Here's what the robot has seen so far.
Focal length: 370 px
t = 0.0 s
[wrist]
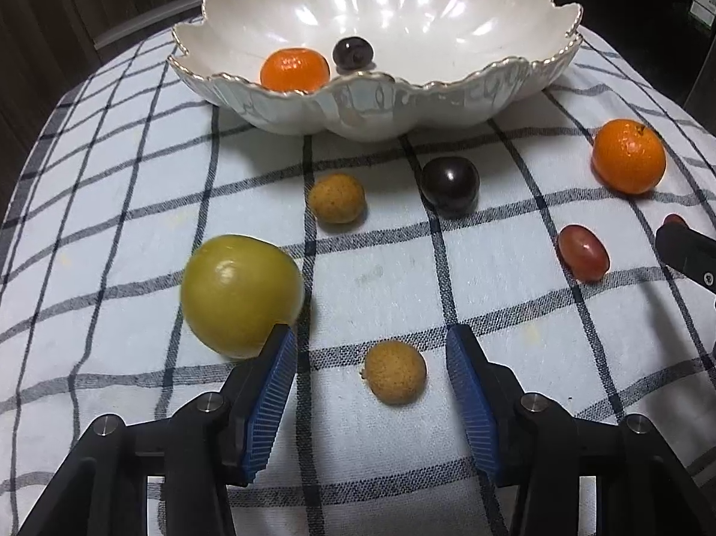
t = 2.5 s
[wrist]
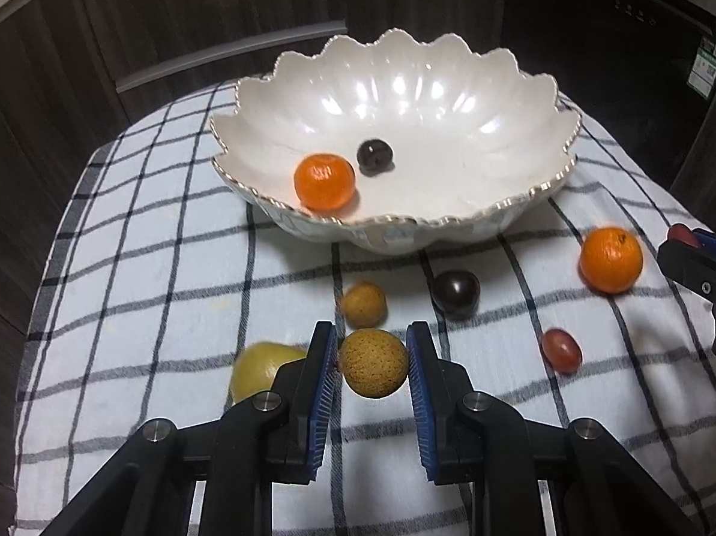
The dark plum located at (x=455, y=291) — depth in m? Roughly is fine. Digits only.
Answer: 0.20
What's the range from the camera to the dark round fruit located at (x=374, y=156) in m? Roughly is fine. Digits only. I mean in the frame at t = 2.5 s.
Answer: 0.28
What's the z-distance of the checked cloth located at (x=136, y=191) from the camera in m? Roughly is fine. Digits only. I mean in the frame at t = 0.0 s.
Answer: 0.20
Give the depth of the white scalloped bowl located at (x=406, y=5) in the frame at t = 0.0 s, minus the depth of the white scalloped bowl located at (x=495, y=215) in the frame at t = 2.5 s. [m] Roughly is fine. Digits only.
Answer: 0.12
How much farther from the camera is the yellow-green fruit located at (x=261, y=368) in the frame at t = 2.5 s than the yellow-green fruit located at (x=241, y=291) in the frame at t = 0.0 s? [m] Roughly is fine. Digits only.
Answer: 0.04
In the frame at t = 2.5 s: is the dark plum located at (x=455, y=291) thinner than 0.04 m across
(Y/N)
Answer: Y.
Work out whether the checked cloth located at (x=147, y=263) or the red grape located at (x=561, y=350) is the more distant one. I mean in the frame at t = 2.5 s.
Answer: checked cloth
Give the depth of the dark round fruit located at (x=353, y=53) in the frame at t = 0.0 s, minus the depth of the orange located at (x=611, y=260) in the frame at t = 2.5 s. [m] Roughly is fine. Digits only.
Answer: 0.03
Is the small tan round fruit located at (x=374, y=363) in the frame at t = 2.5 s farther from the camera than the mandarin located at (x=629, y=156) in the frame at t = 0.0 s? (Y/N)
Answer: N.
